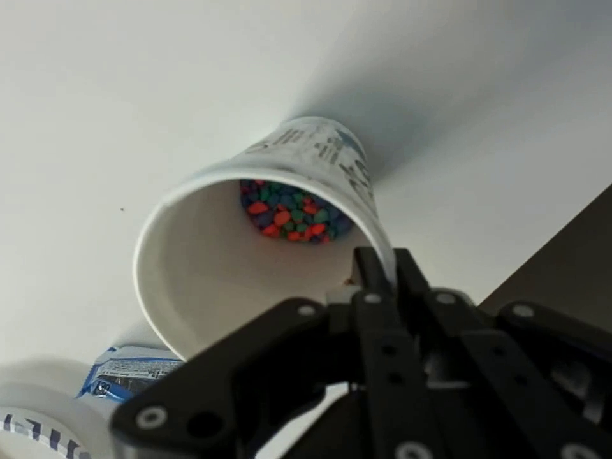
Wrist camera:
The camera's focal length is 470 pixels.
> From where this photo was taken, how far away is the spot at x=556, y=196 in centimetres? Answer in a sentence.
Its depth is about 26.8 cm.
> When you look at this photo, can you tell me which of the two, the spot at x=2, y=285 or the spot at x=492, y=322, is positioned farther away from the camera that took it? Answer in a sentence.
The spot at x=2, y=285 is further away.
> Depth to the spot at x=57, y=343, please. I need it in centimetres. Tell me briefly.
About 33.0 cm.
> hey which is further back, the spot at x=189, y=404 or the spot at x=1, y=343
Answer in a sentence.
The more distant is the spot at x=1, y=343.
